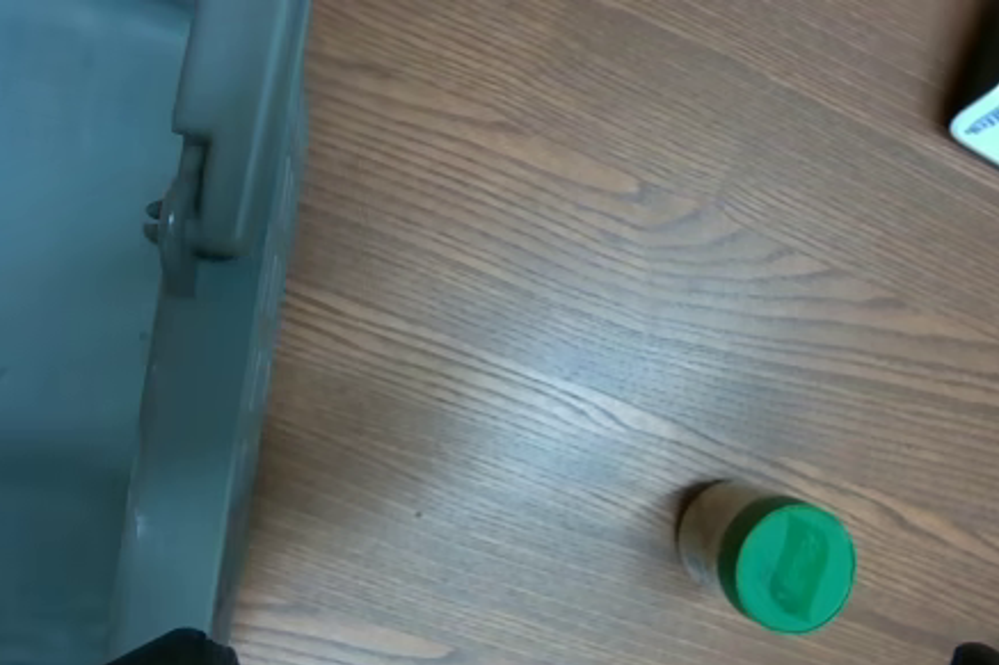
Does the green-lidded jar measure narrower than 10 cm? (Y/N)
Y
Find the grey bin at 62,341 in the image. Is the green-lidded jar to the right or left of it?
right
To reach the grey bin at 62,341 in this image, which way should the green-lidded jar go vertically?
up
